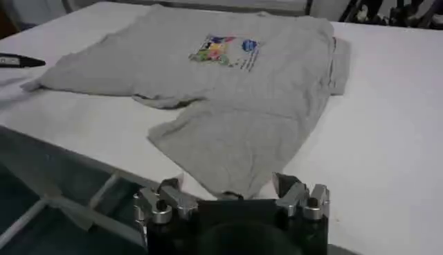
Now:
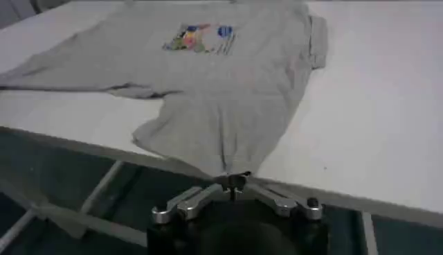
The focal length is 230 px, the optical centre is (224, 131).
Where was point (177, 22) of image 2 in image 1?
[204, 32]
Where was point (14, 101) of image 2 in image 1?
[46, 99]
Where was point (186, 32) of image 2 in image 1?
[212, 43]
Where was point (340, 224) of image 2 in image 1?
hidden
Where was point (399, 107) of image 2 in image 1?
[420, 143]
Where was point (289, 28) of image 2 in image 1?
[313, 48]
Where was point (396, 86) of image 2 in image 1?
[418, 120]
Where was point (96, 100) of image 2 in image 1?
[121, 105]
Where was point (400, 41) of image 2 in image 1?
[426, 72]
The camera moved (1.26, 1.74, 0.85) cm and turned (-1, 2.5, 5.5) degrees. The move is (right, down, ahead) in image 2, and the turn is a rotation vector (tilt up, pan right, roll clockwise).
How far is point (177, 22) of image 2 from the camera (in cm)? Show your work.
Same point in image 1: (204, 32)
Lens distortion: small
Corrected for the turn = (204, 32) rotated by (1, -2.5, -5.5) degrees = (184, 30)
Shift in y = 30 - 22 = 8 px, too small to triangulate
Depth by eye ≈ 57.4 cm
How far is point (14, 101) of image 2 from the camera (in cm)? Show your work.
Same point in image 1: (46, 99)
Lens distortion: small
Corrected for the turn = (46, 99) rotated by (1, -2.5, -5.5) degrees = (26, 112)
Shift in x = 26 - 14 = 12 px
Pixels from centre = 26 - 224 = -198 px
Depth = (focal length · move right - pixels from centre · move ahead) / shift = (230 · 1.26 - (-198) · 0.85) / 12 = (289.8 - (-168.3)) / 12 = 458.1 / 12 = 38.2 cm
